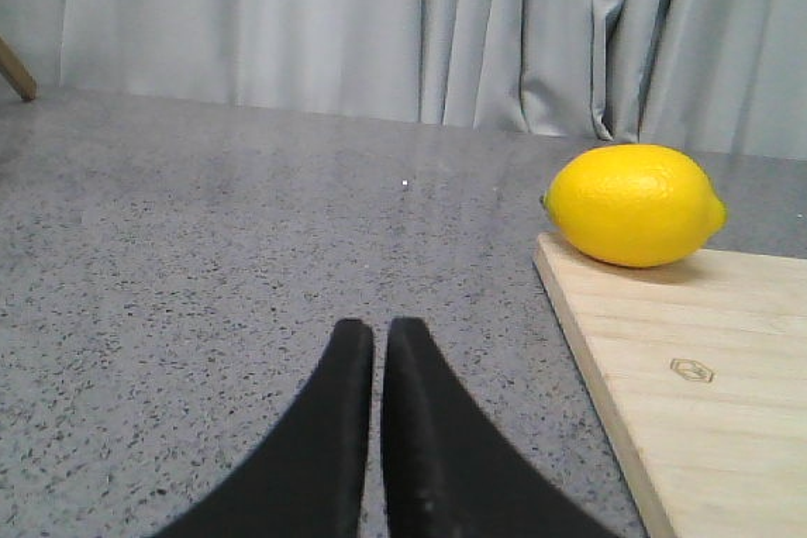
Query: To drop the lemon out of the shot soonest, which way should the camera pan, right or left?
Result: left
Query: Taking rightward in the camera view as positive, is the sideways position of the lemon minus that of the gripper positive or negative?
Result: positive
